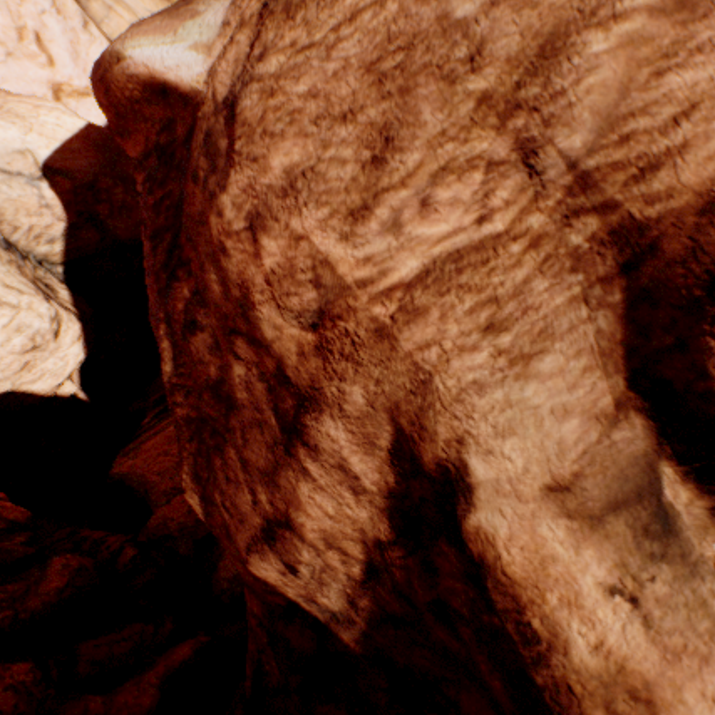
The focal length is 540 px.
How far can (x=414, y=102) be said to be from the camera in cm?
471

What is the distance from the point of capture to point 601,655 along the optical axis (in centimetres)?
362

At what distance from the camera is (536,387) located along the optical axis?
4052 mm

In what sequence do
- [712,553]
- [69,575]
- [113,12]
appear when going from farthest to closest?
[113,12]
[69,575]
[712,553]

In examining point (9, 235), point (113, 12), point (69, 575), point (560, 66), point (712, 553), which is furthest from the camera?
point (113, 12)

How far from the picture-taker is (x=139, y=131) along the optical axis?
287 inches

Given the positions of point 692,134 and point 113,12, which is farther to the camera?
point 113,12

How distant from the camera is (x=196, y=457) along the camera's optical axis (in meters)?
7.76

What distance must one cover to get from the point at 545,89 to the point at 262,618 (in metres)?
7.54

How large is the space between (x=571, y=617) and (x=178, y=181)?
20.3 ft

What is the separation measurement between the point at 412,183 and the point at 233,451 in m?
3.71

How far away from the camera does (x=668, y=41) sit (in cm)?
421

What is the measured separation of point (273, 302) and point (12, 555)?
793 cm

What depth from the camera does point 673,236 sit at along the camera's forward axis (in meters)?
3.85

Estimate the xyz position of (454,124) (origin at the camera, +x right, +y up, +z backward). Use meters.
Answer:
(0.81, 1.86, -4.60)

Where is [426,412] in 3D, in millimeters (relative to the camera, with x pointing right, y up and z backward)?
(573, -476, -4348)

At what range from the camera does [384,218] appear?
15.2 ft

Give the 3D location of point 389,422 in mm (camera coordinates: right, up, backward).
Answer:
(292, -603, -4699)

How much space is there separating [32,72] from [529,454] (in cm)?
1805

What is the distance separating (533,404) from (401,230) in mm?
1784

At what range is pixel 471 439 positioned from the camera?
4.14 m

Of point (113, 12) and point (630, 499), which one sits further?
point (113, 12)

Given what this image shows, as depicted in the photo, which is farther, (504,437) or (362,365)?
(362,365)
